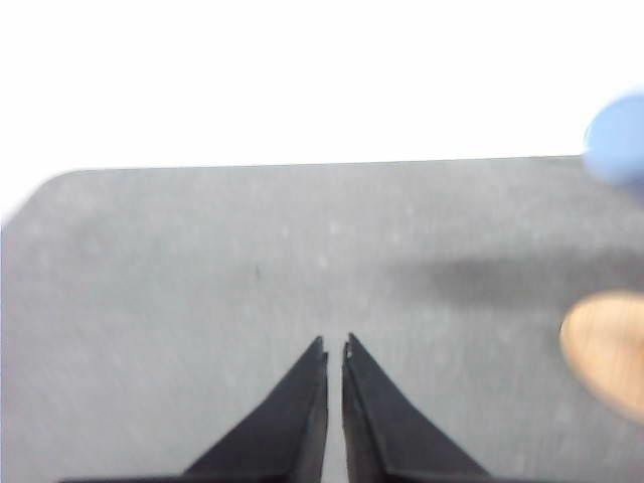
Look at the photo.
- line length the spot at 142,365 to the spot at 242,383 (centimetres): 10
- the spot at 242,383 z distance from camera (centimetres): 41
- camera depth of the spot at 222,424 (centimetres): 38
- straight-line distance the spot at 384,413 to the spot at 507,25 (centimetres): 69
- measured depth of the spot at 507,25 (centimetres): 65
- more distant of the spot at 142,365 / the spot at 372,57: spot at 372,57
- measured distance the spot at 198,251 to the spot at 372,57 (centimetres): 37
